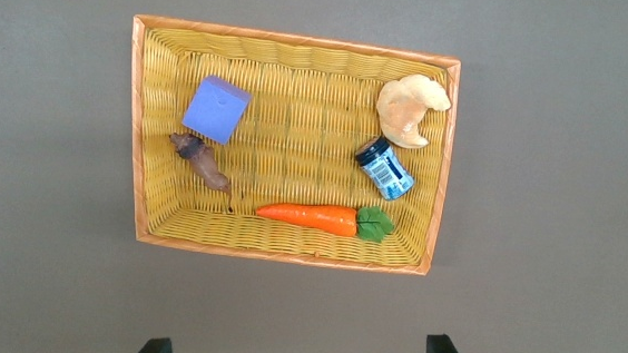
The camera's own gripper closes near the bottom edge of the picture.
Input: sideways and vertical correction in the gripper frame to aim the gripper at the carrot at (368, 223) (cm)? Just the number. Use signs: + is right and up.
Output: 6.7, -4.2
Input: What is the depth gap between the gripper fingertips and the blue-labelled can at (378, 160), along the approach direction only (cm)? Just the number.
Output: 40.5
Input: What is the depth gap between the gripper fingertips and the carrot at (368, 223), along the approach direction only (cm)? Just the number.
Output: 42.8
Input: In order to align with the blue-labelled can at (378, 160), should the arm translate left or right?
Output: right
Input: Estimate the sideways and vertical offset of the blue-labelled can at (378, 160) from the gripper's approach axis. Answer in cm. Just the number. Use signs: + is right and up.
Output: 7.7, 4.5
